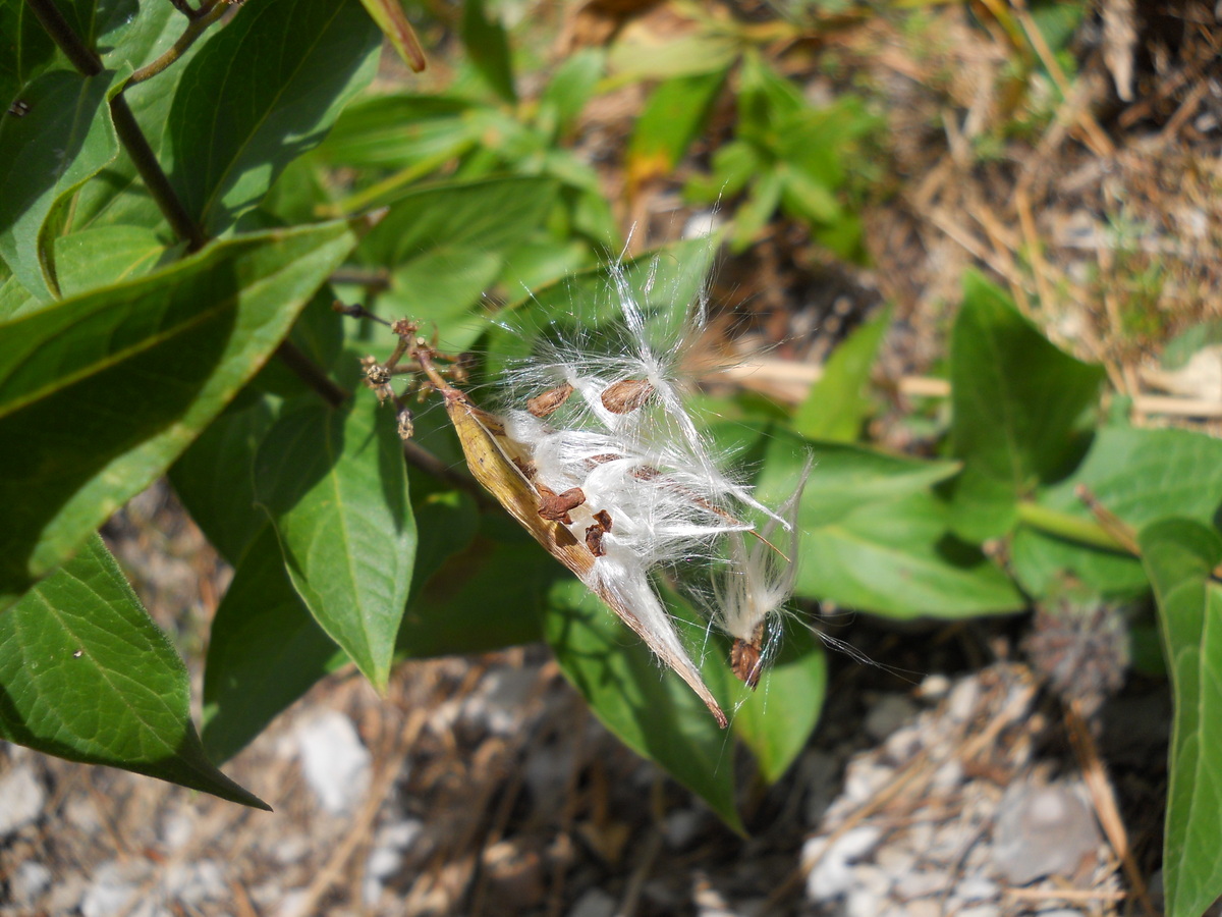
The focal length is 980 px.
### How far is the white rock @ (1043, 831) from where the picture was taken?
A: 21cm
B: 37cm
A

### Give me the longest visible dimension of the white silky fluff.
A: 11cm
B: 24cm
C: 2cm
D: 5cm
D

